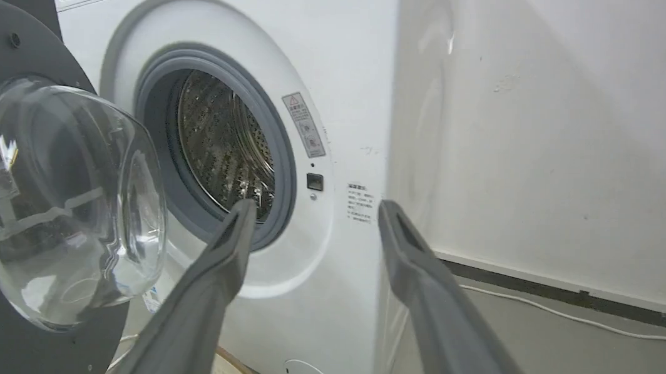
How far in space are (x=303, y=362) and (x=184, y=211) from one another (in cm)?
34.9

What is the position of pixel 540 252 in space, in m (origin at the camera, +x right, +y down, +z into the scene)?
(0.527, 0.167, 0.811)

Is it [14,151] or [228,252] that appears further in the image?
[14,151]

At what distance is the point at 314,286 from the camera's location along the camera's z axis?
437 millimetres

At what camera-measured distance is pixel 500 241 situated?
84.3cm

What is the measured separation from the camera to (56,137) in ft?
0.884

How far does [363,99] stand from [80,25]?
1.644ft

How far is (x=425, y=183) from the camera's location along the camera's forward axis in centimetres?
60.6

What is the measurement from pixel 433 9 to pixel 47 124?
17.52 inches

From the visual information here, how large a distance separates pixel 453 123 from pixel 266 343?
0.654 meters

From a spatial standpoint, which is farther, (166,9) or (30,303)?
(166,9)

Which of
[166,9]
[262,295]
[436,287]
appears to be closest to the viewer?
[436,287]

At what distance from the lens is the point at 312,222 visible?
1.372 feet

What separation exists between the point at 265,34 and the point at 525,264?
0.854 m

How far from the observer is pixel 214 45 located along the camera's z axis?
38.2 cm

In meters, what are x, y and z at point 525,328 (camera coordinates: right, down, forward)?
(0.466, 0.344, 0.764)

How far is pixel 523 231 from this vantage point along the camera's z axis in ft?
2.660

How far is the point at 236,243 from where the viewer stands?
90mm

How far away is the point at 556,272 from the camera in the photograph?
811 millimetres

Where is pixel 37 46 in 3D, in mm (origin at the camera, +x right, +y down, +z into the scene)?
(-331, -159, 308)

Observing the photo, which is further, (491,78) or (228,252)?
(491,78)

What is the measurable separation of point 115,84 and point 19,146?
0.314m

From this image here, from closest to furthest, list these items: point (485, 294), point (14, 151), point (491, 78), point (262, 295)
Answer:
point (14, 151), point (262, 295), point (491, 78), point (485, 294)
